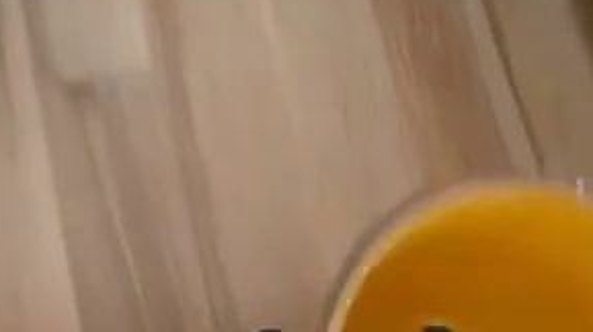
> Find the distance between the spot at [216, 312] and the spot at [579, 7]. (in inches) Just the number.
7.5
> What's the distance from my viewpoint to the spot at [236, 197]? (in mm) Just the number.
242
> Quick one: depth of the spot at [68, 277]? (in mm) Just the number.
229
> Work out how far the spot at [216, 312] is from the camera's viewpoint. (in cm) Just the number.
22.8
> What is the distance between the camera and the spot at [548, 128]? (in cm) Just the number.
26.0
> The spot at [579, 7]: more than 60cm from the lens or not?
No.
